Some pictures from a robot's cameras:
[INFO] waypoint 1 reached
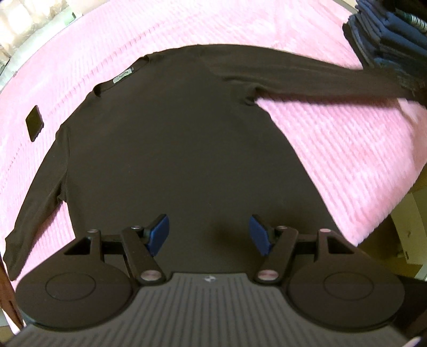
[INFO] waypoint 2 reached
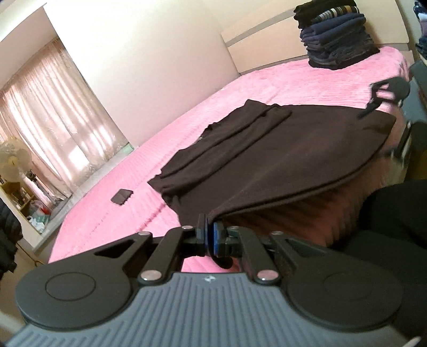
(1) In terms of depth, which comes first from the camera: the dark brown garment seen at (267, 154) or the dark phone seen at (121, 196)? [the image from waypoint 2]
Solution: dark brown garment
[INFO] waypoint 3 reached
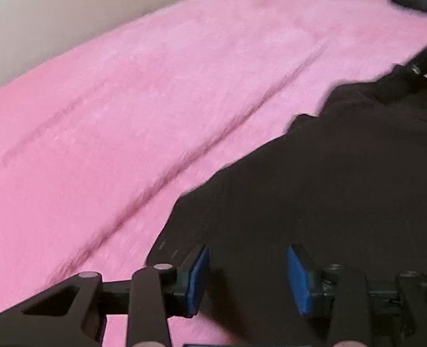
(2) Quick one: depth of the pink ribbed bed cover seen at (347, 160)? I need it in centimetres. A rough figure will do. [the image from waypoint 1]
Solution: 32
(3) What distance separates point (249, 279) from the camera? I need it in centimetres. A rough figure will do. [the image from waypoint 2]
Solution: 6
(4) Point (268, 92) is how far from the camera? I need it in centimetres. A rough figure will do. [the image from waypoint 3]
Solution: 41
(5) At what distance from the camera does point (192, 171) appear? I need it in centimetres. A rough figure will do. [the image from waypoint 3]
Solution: 32
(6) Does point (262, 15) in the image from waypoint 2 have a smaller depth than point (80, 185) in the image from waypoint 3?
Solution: Nope.
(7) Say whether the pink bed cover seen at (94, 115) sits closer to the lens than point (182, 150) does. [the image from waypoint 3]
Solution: Nope.
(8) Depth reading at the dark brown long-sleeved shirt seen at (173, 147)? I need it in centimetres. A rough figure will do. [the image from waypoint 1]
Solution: 36
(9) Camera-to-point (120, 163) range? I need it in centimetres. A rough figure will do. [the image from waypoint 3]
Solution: 36
